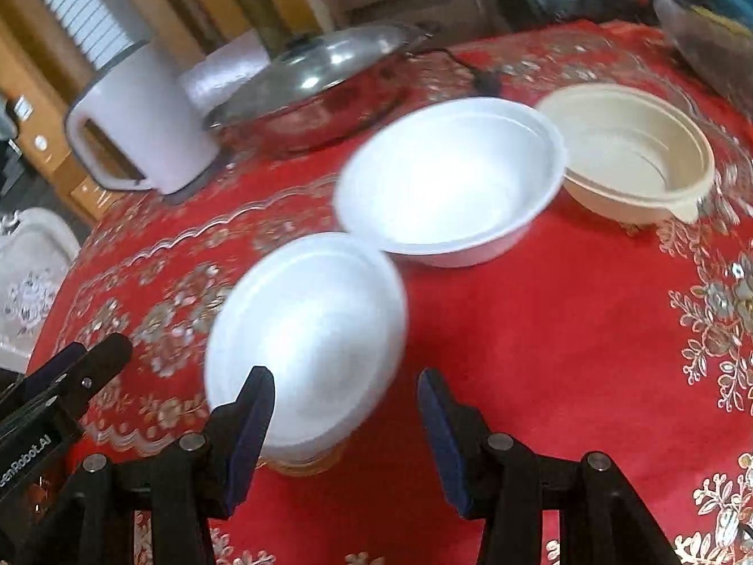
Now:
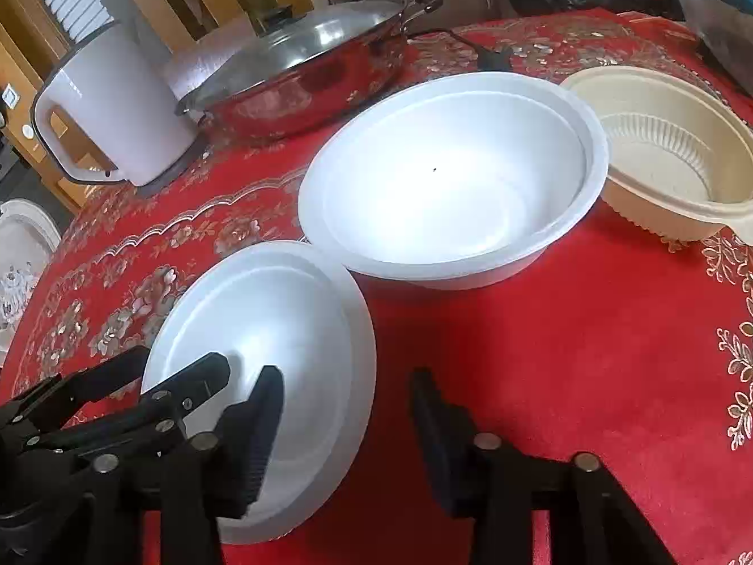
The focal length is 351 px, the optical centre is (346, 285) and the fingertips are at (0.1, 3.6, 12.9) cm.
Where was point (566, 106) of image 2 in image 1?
[539, 126]
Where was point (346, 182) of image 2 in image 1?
[370, 189]
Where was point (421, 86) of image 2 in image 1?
[427, 110]
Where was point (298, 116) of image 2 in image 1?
[318, 132]
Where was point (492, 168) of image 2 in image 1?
[484, 174]
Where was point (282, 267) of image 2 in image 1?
[329, 254]
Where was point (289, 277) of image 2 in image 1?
[334, 260]
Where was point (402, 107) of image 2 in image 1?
[412, 127]
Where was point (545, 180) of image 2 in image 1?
[523, 182]
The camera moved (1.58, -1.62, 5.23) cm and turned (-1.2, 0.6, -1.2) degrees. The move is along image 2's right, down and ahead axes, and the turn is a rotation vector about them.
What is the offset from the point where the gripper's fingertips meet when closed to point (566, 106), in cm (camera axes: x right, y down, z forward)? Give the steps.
In image 1: (539, 126)
Lens distortion: too large to triangulate
Depth ≈ 13.3 cm
Right of the camera ≈ 11.0 cm
Down from the camera ≈ -8.9 cm
Offset = (right, down, depth) - fingertips = (11.0, -8.9, 13.3) - (0.1, 3.6, 12.9) = (10.9, -12.5, 0.4) cm
Between the fingers? no
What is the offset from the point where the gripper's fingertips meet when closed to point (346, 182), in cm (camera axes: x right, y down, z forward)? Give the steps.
In image 1: (370, 189)
Lens distortion: small
Corrected for the turn = (370, 189) rotated by (1.2, -0.6, 1.2) degrees = (369, 182)
Disparity in x = 369 - 346 = 23 px
Pixels from centre = 369 - 346 = 23 px
Depth = (focal length × move right - pixels from centre × move ahead) / disparity = (351 × 1.58 - 23 × 5.23) / 23 = (554.58 - 120.29) / 23 = 434.29 / 23 = 18.9 cm
Right of the camera ≈ 0.0 cm
Down from the camera ≈ -5.7 cm
Offset = (right, down, depth) - fingertips = (0.0, -5.7, 18.9) - (0.1, 3.6, 12.9) = (-0.1, -9.3, 6.0) cm
Between the fingers? no
